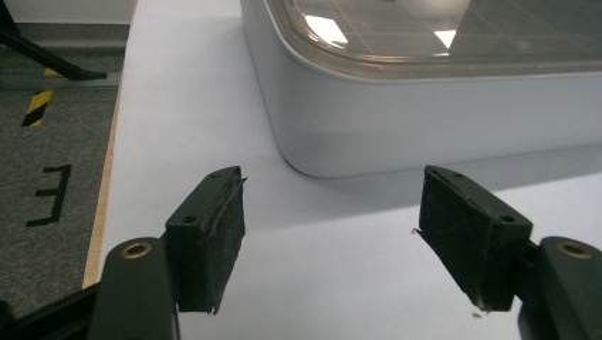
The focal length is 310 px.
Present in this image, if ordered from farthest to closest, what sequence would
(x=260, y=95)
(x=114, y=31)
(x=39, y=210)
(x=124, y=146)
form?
(x=114, y=31) > (x=39, y=210) > (x=260, y=95) > (x=124, y=146)

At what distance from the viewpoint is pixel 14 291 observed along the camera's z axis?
688 mm

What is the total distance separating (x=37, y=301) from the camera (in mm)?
680

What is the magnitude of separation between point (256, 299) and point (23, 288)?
2.783 ft

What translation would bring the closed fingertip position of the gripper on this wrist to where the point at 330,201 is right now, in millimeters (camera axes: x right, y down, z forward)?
(7, 11, 66)

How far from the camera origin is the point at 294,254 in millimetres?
156

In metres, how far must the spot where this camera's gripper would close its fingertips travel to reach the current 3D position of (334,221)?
0.06

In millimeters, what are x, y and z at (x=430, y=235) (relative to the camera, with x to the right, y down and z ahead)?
(42, 22, 101)

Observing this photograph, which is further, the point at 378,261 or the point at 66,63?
the point at 66,63

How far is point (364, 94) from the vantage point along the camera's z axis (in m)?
0.13

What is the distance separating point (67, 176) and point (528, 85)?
109.6 centimetres

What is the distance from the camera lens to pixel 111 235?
0.15 m

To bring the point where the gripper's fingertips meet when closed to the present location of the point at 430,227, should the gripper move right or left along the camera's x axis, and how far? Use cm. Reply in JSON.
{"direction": "right", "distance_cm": 3.2}

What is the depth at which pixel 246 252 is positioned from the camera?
0.15 metres

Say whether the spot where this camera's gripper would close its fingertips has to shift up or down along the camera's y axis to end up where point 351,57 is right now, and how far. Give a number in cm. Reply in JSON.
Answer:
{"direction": "up", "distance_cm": 5.6}

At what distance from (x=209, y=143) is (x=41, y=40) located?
4.986ft

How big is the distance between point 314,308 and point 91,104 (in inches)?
49.40

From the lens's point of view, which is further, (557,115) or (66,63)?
(66,63)

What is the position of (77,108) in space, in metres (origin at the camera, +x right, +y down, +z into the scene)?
(-0.787, -0.217, 1.073)

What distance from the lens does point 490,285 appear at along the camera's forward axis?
75 mm

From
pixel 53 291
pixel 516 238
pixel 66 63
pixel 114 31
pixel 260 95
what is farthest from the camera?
pixel 114 31

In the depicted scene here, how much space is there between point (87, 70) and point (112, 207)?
1.29 metres

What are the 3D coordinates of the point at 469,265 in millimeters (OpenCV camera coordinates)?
(44, 25, 80)

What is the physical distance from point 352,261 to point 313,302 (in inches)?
1.19

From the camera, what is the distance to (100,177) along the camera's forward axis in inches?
35.67

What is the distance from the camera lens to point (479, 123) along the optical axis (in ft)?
0.57

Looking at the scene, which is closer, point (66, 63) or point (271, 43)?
point (271, 43)
